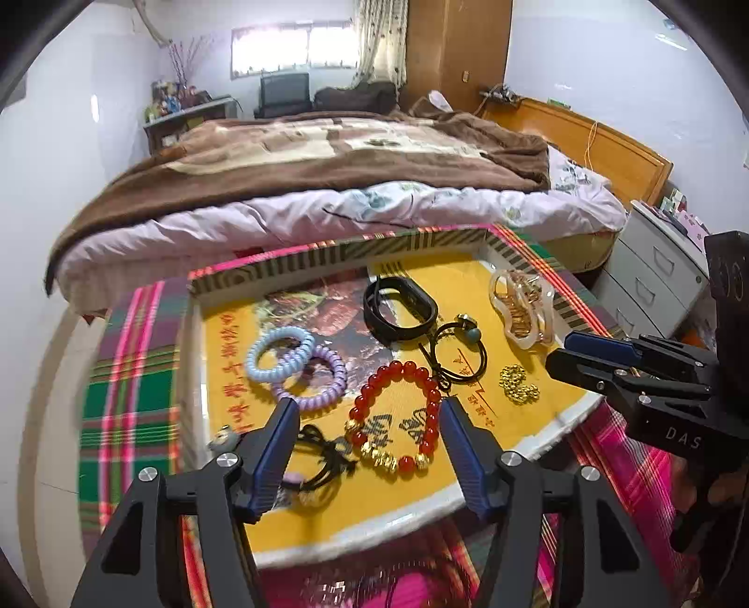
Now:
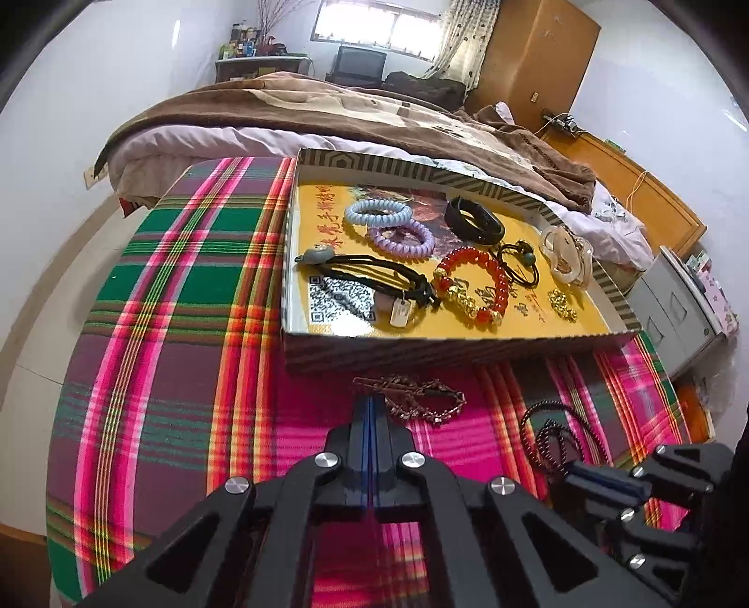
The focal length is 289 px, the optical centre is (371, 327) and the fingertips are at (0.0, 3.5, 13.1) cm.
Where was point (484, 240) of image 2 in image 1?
[412, 335]
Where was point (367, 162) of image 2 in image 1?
[265, 268]
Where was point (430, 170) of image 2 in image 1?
[339, 249]
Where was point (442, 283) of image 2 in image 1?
[354, 440]
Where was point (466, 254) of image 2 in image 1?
[388, 373]
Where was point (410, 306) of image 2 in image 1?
[317, 489]
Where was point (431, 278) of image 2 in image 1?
[343, 433]
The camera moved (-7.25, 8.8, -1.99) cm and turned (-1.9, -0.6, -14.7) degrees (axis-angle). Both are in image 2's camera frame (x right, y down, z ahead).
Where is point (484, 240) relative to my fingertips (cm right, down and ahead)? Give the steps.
Same point in image 1: (412, 335)
Lens distortion: too large to triangulate
Depth ≈ 24.5 cm
Right of the camera ≈ 10.6 cm
Down from the camera ≈ -8.1 cm
From the fingertips = (right, down, depth) - fingertips = (10.6, -8.1, 24.5) - (0.0, 3.5, 13.1) = (10.6, -11.6, 11.4) cm
Between the fingers? no
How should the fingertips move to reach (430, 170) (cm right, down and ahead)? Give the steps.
Same point in image 1: (339, 249)
Lens distortion: too large to triangulate
Depth ≈ 28.3 cm
Right of the camera ≈ 6.6 cm
Down from the camera ≈ -17.6 cm
From the fingertips = (right, down, depth) - fingertips = (6.6, -17.6, 28.3) - (0.0, 3.5, 13.1) = (6.6, -21.1, 15.2) cm
Between the fingers? no
